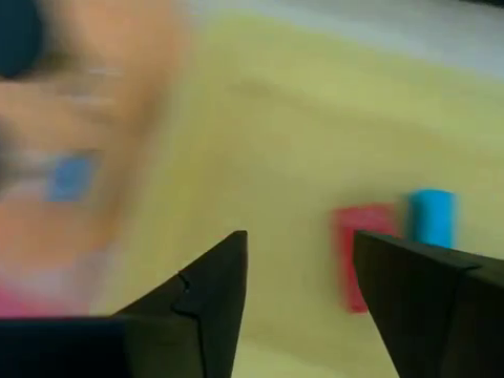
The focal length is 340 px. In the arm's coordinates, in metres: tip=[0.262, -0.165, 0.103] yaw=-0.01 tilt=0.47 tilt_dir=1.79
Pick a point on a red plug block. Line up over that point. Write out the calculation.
Red plug block: pixel (371, 218)
Going straight down, the gripper lands at: (311, 234)
Error right in the picture ≈ 0.036 m
Error up in the picture ≈ 0.010 m
Picture right, in the arm's axes = (cos(yaw), sin(yaw)) = (cos(-0.01), sin(-0.01)) = (1.000, -0.010)
Picture up, in the arm's axes = (-sin(yaw), cos(yaw)) = (0.010, 1.000)
Move = error right × picture right + error up × picture up = 0.036 × (1.000, -0.010) + 0.010 × (0.010, 1.000) = (0.036, 0.010) m
Goal = tip + move = (0.262, -0.165) + (0.036, 0.010) = (0.298, -0.155) m
Distance to move = √(0.036² + 0.010²) = 0.037 m
Lined up before moving (within 0.02 m)? 0.037 ≥ 0.02, so no
